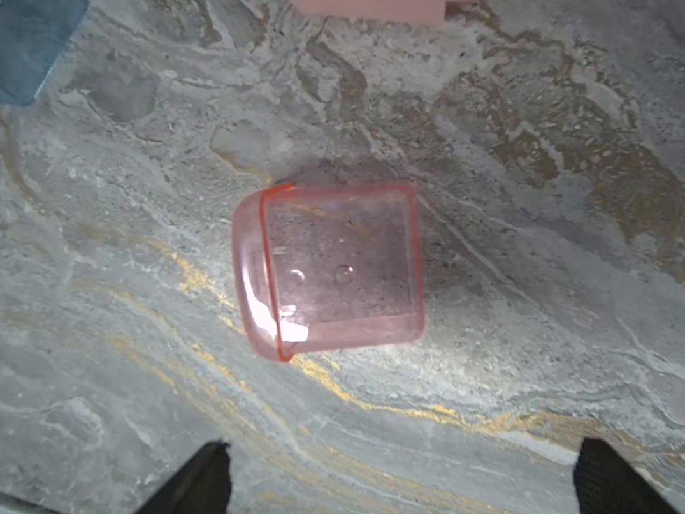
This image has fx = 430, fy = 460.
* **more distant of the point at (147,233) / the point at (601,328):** The point at (147,233)
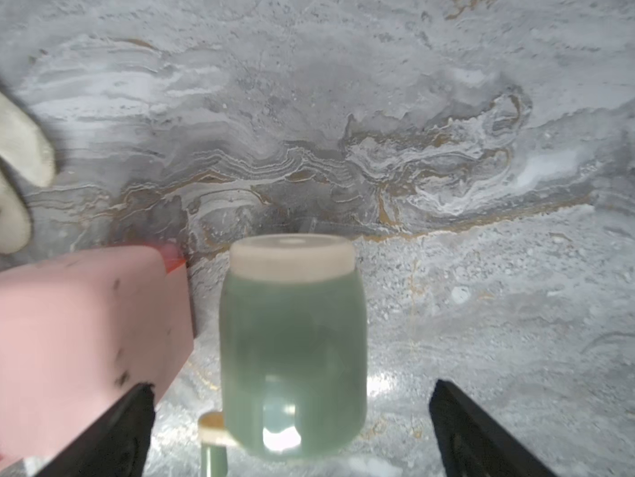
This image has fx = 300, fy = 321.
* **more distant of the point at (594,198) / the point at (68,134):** The point at (594,198)
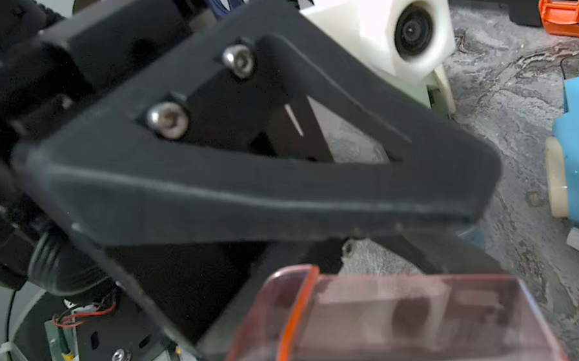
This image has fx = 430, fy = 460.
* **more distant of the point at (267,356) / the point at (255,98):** The point at (255,98)
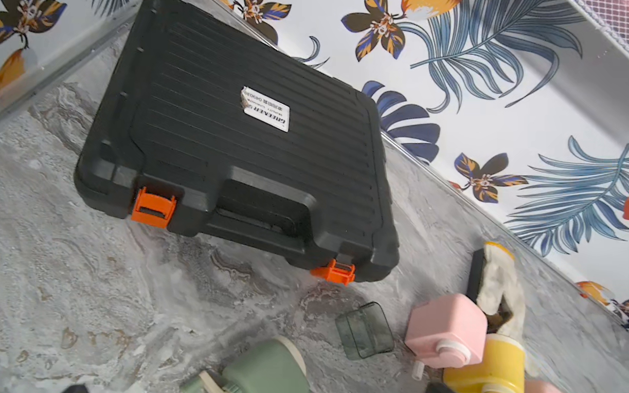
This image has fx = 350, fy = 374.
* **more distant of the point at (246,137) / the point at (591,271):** The point at (591,271)
